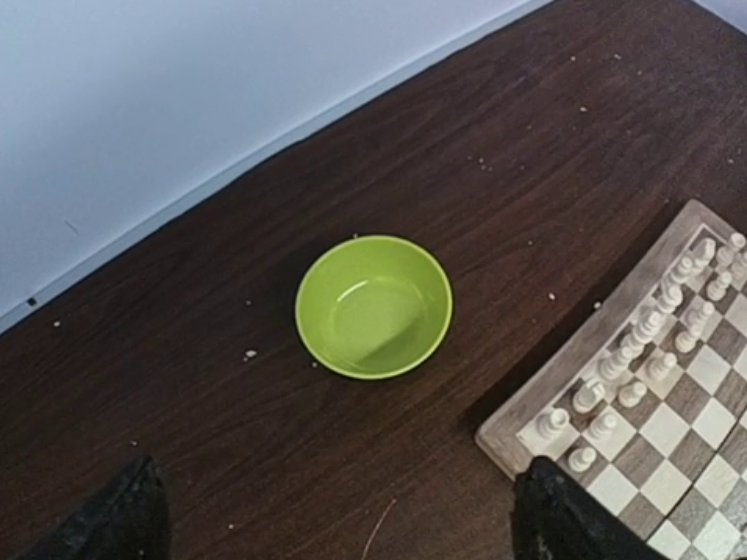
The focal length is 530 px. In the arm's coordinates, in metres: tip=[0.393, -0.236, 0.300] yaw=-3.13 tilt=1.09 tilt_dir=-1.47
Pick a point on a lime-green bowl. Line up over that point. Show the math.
Lime-green bowl: pixel (375, 302)
Spot straight below the gripper: (411, 539)
Offset right in the picture ≈ -0.018 m
Offset up in the picture ≈ 0.182 m
Picture right, in the arm's axes = (cos(yaw), sin(yaw)) = (cos(-3.13), sin(-3.13)) = (-1.000, -0.012)
Picture up, in the arm's axes = (-sin(yaw), cos(yaw)) = (0.012, -1.000)
Move = offset right * picture right + offset up * picture up = -0.018 * (-1.000, -0.012) + 0.182 * (0.012, -1.000) = (0.020, -0.182) m
Target = tip + move = (0.393, -0.236) + (0.020, -0.182) = (0.413, -0.418) m
Distance to move = sqrt(0.020^2 + (-0.182)^2) = 0.183 m
Lined up before moving (within 0.02 m)? 0.183 >= 0.02, so no
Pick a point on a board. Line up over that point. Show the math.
Board: pixel (699, 462)
Spot straight below the gripper: (411, 539)
Offset right in the picture ≈ 0.209 m
Offset up in the picture ≈ 0.021 m
Picture right, in the arm's axes = (cos(yaw), sin(yaw)) = (cos(-3.13), sin(-3.13)) = (-1.000, -0.012)
Picture up, in the arm's axes = (-sin(yaw), cos(yaw)) = (0.012, -1.000)
Move = offset right * picture right + offset up * picture up = 0.209 * (-1.000, -0.012) + 0.021 * (0.012, -1.000) = (-0.209, -0.024) m
Target = tip + move = (0.393, -0.236) + (-0.209, -0.024) = (0.184, -0.260) m
Distance to move = sqrt((-0.209)^2 + (-0.024)^2) = 0.210 m
Lined up before moving (within 0.02 m)? 0.210 >= 0.02, so no
